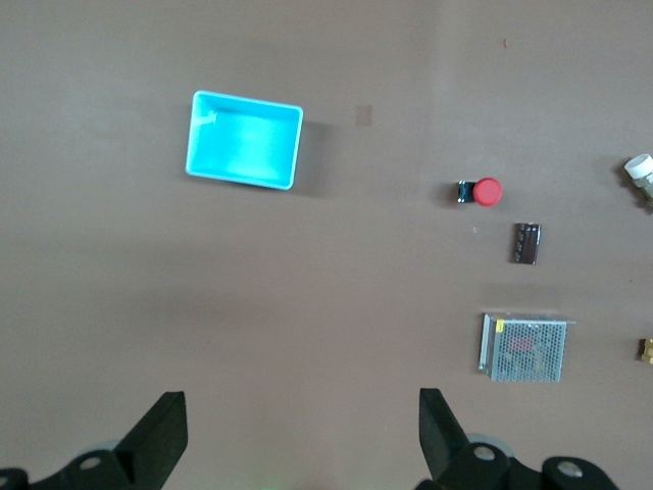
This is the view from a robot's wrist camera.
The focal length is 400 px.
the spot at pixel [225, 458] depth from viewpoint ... 0.660 m
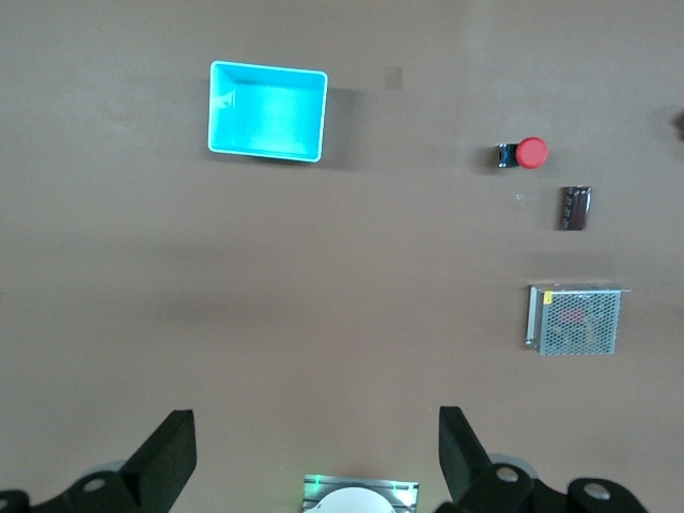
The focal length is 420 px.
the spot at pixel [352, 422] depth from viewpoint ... 0.671 m
